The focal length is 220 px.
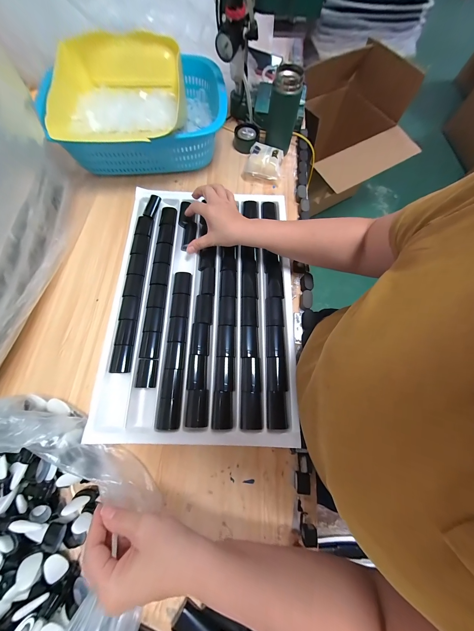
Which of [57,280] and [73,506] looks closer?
[73,506]

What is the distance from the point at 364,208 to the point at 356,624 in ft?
5.578

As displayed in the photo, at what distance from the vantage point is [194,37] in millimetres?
491

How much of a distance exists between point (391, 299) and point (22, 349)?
549mm

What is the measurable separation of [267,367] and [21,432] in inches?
13.49

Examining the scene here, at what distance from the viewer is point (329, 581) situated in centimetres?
23.4

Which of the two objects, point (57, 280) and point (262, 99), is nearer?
point (57, 280)

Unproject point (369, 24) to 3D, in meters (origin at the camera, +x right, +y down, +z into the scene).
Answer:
(0.642, -1.415, 1.063)

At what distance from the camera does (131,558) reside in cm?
20.9

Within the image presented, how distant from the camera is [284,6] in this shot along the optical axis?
417 mm

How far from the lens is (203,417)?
1.165 feet

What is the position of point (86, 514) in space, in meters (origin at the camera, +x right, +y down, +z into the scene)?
(-0.211, 0.280, 0.307)

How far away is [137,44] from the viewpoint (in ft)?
1.561

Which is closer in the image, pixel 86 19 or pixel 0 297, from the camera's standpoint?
pixel 0 297

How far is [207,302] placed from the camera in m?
0.411

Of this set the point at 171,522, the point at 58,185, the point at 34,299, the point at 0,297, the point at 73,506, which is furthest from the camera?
the point at 58,185

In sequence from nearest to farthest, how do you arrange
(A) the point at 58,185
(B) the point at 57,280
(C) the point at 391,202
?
(B) the point at 57,280, (A) the point at 58,185, (C) the point at 391,202

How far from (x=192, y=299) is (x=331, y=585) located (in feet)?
1.349

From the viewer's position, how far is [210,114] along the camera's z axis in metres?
0.571

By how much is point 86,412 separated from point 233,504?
27.8 cm

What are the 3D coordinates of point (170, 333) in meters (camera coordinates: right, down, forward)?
(-0.119, 0.032, 0.395)

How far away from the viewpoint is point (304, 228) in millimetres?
367

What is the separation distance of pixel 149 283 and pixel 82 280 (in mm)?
136
